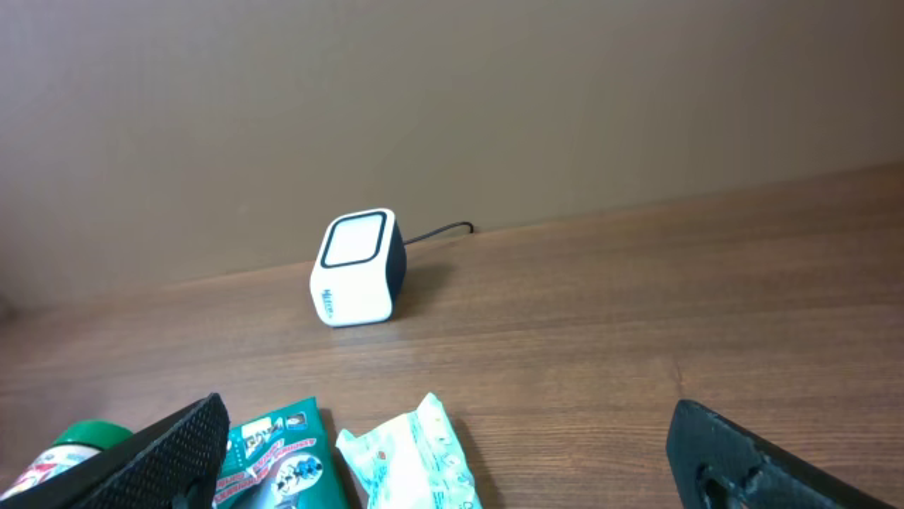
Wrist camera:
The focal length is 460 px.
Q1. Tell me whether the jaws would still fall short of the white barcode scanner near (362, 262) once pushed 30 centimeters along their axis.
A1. yes

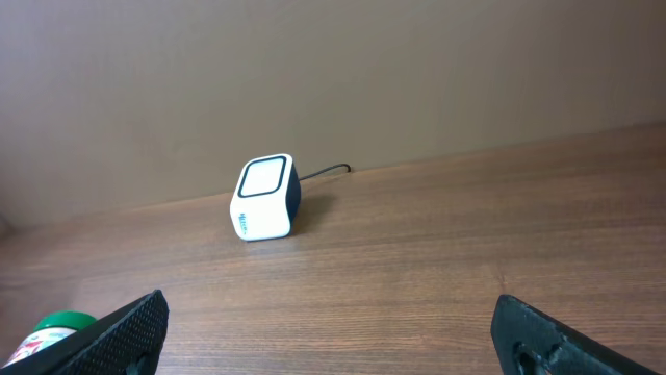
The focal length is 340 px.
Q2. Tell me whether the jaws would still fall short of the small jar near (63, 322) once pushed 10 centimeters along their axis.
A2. yes

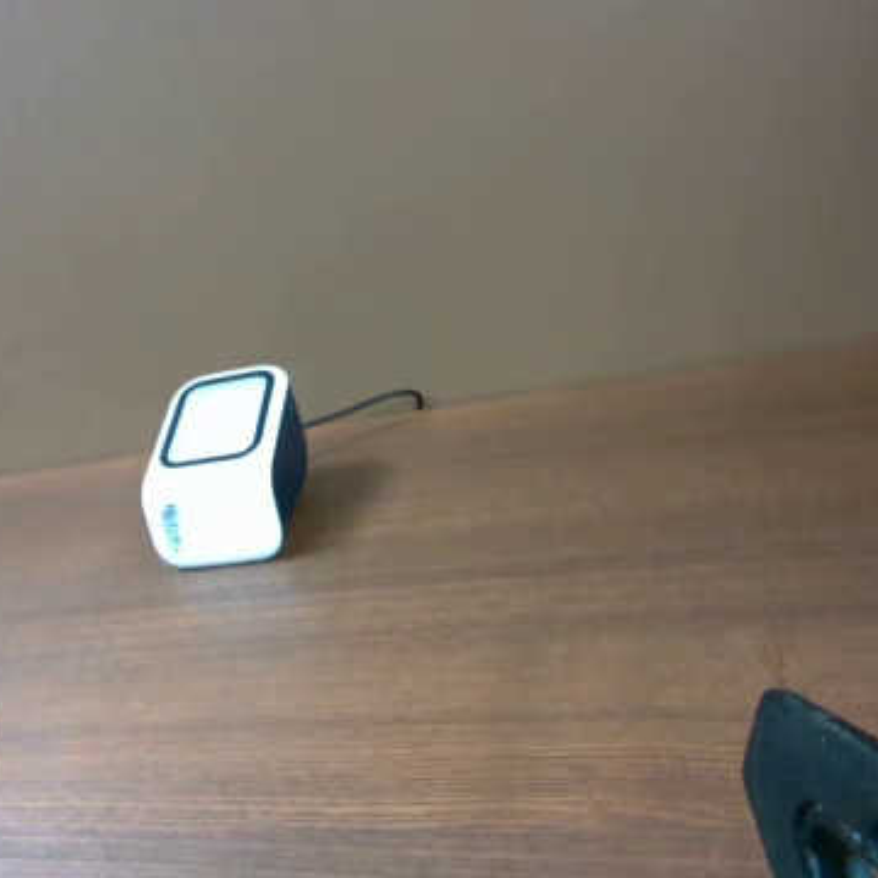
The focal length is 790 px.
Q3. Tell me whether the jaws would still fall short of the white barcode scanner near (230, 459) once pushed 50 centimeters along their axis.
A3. no

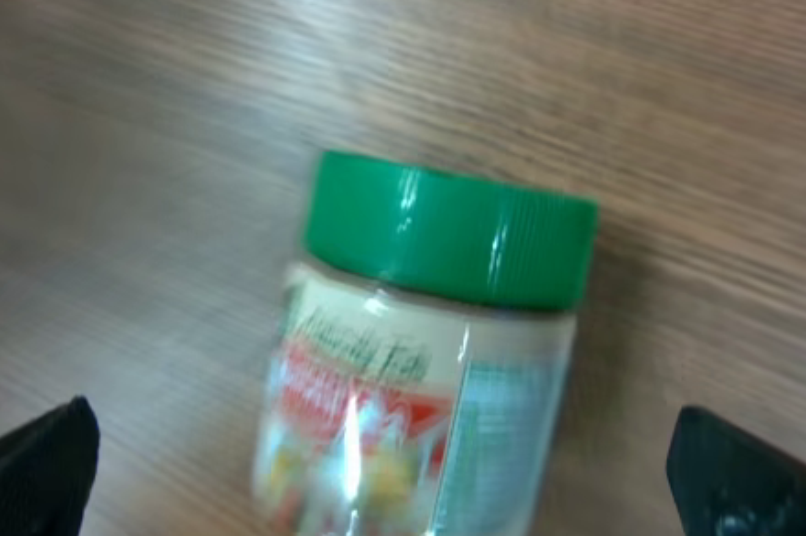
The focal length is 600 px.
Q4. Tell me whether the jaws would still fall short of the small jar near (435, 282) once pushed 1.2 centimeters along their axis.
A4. yes

